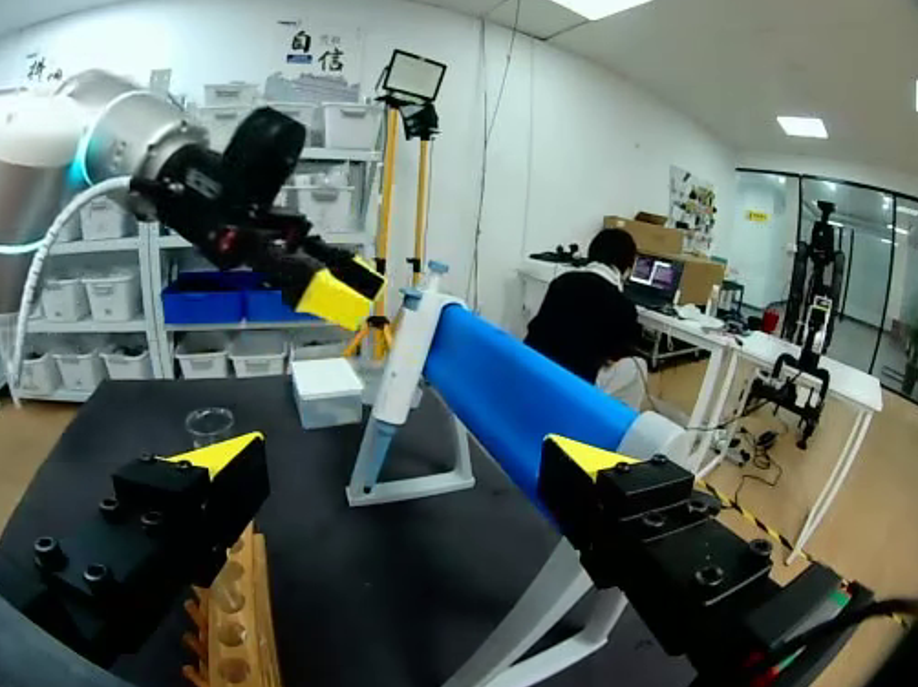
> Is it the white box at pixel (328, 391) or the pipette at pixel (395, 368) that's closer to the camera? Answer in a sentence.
Out of the white box at pixel (328, 391) and the pipette at pixel (395, 368), closest to the camera is the pipette.
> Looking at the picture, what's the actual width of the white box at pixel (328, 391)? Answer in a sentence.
The width of the white box at pixel (328, 391) is 0.109 meters.
